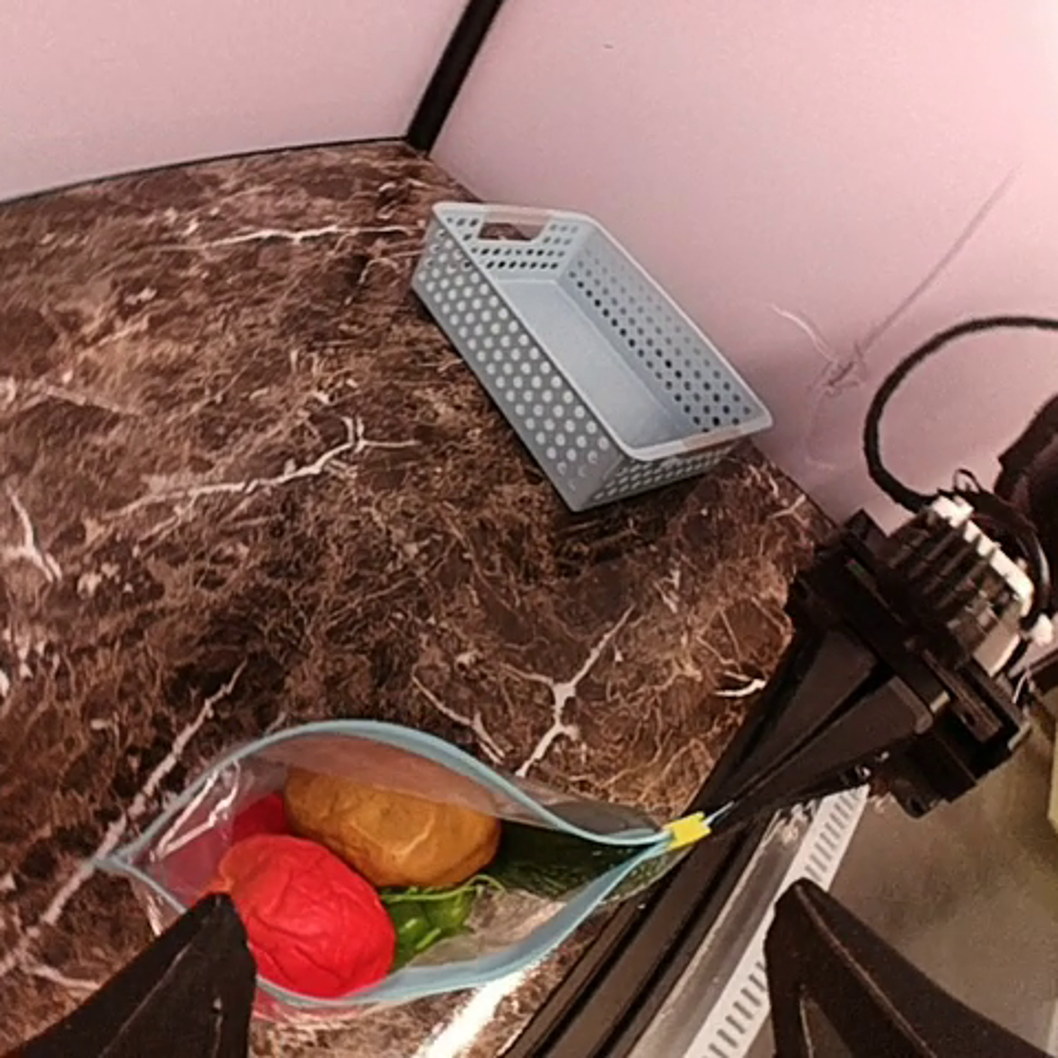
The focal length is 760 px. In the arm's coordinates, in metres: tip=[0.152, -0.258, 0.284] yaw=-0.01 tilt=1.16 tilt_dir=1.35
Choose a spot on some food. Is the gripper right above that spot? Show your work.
Food: at (320, 931)
Going straight down, the gripper lands at: (300, 993)
Gap right in the image ~ 0.003 m
Gap up in the image ~ 0.020 m
Image right, in the arm's axes = (cos(yaw), sin(yaw)) = (cos(-0.01), sin(-0.01)) = (1.000, -0.010)
Image up, in the arm's axes = (-sin(yaw), cos(yaw)) = (0.010, 1.000)
Move = gap right * image right + gap up * image up = 0.003 * (1.000, -0.010) + 0.020 * (0.010, 1.000) = (0.003, 0.020) m
Target = tip + move = (0.152, -0.258) + (0.003, 0.020) = (0.155, -0.238) m
Distance to move = sqrt(0.003**2 + 0.020**2) = 0.02022 m
Lined up (within 0.02 m)? 0.02022 >= 0.02, so no
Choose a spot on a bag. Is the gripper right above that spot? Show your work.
Bag: at (569, 854)
Going straight down, the gripper lands at: (300, 993)
Gap right in the image ~ 0.081 m
Gap up in the image ~ 0.051 m
Image right, in the arm's axes = (cos(yaw), sin(yaw)) = (cos(-0.01), sin(-0.01)) = (1.000, -0.010)
Image up, in the arm's axes = (-sin(yaw), cos(yaw)) = (0.010, 1.000)
Move = gap right * image right + gap up * image up = 0.081 * (1.000, -0.010) + 0.051 * (0.010, 1.000) = (0.082, 0.050) m
Target = tip + move = (0.152, -0.258) + (0.082, 0.050) = (0.234, -0.208) m
Distance to move = sqrt(0.082**2 + 0.050**2) = 0.096 m
Lined up (within 0.02 m)? 0.096 >= 0.02, so no
